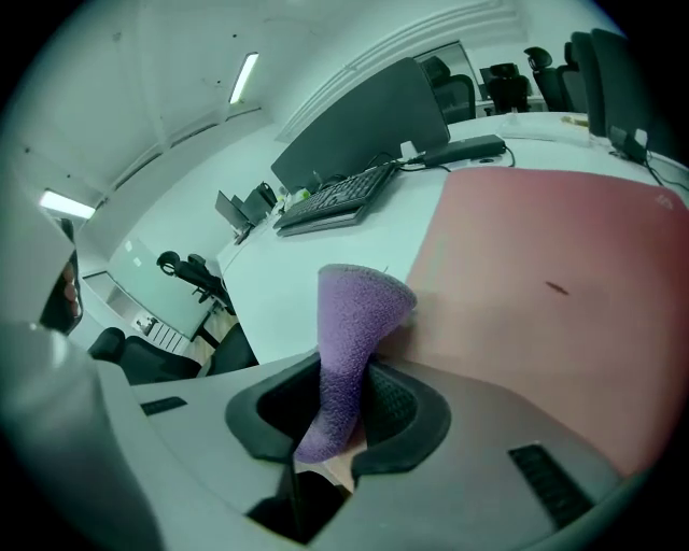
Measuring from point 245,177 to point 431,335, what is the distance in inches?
172.99

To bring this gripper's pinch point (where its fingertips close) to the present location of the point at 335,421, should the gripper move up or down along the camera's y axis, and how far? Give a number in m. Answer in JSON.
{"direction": "down", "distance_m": 0.035}

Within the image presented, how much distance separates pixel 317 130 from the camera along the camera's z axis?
456 millimetres

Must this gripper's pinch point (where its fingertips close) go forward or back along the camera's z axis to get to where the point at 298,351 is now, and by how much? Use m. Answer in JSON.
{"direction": "forward", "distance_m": 0.061}

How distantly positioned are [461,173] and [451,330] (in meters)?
0.28

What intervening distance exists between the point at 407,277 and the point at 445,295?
0.04 m

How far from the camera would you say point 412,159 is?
0.34 metres

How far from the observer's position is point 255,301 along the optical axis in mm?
314

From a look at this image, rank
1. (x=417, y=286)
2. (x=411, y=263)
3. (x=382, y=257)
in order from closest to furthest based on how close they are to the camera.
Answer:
(x=417, y=286) → (x=411, y=263) → (x=382, y=257)

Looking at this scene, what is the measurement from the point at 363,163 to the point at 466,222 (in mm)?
460

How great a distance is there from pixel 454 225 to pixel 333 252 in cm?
18.3

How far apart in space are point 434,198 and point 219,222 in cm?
397.8

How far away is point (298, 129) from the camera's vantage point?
325.8cm

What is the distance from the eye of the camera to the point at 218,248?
9.707ft

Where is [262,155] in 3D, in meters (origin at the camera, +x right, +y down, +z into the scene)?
(-1.971, -2.884, 3.257)

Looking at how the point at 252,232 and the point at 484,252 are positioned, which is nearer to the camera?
the point at 484,252

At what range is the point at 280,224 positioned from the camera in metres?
0.51

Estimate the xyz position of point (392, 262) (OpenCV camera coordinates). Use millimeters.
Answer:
(58, -12, 182)

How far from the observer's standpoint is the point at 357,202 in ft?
0.88

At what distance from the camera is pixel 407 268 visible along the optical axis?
164mm

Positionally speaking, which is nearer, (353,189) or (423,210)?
(423,210)

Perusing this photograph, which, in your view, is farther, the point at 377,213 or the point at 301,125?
the point at 301,125

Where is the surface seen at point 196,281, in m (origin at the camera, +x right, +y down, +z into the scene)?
(-1.104, 0.067, 0.989)

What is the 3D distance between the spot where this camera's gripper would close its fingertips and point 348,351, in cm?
3.1

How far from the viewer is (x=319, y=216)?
0.36 m

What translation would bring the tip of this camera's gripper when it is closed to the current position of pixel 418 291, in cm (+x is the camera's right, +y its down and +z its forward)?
(7.6, -3.6, 3.4)

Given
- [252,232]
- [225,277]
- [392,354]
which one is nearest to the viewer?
[392,354]
